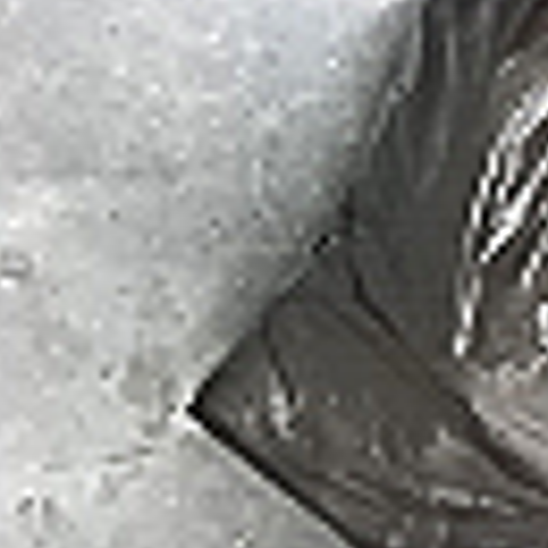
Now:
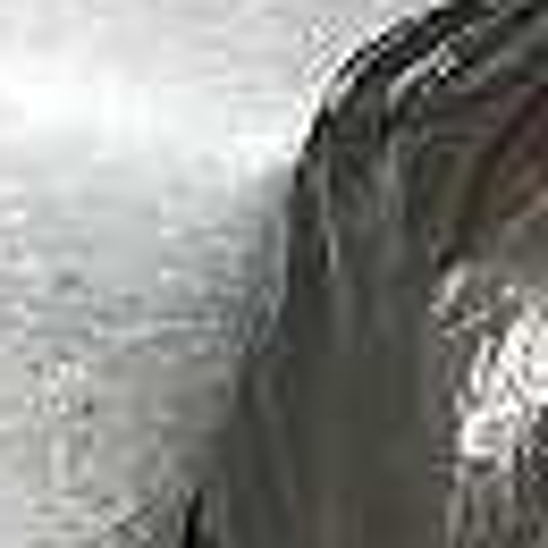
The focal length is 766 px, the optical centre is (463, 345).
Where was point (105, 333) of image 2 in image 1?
[289, 96]
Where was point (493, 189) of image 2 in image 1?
[535, 22]
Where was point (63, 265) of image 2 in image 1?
[268, 46]
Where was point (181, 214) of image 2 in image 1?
[342, 22]
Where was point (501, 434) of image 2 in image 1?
[518, 135]
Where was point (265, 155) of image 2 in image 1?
out of view
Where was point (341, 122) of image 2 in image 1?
out of view
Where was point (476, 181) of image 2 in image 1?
[526, 21]
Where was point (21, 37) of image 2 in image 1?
out of view
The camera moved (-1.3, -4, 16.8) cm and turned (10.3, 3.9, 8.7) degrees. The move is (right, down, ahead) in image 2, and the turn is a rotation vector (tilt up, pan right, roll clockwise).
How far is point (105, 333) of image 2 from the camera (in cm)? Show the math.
Match in image 1: (289, 96)
Lens distortion: small
Without the rotation = (289, 96) rotated by (-10.3, -3.9, -8.7) degrees = (216, 270)
Disparity in x = 216 − 105 = 111 px
Pixels from centre = 216 − 463 = -247 px
Depth = (focal length × move right − pixels from centre × move ahead) ÷ disparity = (766 × (-1.3) − (-247) × 16.8) ÷ 111 = (-995.8 − (-4149.6)) ÷ 111 = 3153.8 ÷ 111 = 28.4 cm
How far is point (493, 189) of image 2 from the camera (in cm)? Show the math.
Match in image 1: (535, 22)
Lens distortion: small
Without the rotation = (535, 22) rotated by (-10.3, -3.9, -8.7) degrees = (443, 172)
Disparity in x = 443 − 493 = -50 px
Pixels from centre = 443 − 463 = -20 px
Depth = (focal length × move right − pixels from centre × move ahead) ÷ disparity = (766 × (-1.3) − (-20) × 16.8) ÷ (-50) = (-995.8 − (-336)) ÷ (-50) = -659.8 ÷ (-50) = 13.2 cm
